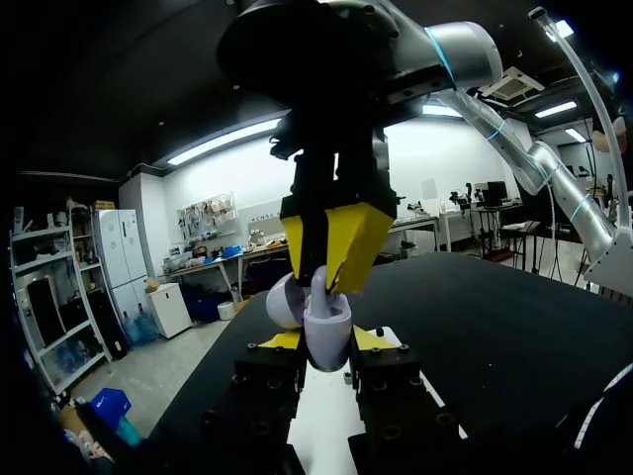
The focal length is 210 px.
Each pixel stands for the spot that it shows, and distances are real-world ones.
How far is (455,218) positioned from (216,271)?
161.43 inches

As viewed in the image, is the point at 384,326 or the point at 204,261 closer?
the point at 384,326

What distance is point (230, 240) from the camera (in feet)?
9.958

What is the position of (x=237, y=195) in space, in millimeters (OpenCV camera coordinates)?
(-1466, -844, 2988)

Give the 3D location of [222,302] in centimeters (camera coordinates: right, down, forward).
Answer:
(-148.3, 72.6, 250.7)

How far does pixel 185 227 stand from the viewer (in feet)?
9.717

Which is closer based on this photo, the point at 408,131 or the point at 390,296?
the point at 390,296

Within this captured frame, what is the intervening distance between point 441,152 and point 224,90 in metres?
3.630

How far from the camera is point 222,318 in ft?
7.623

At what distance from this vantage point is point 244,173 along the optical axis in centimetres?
296.8

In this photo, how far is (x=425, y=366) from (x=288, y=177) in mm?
3168

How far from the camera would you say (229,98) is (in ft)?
7.126

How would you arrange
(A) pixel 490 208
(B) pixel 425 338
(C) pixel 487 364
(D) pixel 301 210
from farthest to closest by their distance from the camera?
(A) pixel 490 208 → (B) pixel 425 338 → (C) pixel 487 364 → (D) pixel 301 210

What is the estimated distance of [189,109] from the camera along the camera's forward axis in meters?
2.003

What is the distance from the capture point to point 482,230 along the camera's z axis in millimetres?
2418

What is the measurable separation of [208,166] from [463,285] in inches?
148.23

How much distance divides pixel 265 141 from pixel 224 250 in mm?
1851

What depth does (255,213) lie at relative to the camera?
9.936 feet

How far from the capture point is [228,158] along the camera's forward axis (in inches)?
115.15

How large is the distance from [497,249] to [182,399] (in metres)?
3.726

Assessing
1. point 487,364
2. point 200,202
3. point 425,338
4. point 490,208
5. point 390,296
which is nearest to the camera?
point 487,364

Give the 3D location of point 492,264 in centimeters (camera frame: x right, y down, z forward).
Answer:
(42.7, 4.2, 43.2)

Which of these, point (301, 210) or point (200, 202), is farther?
point (200, 202)
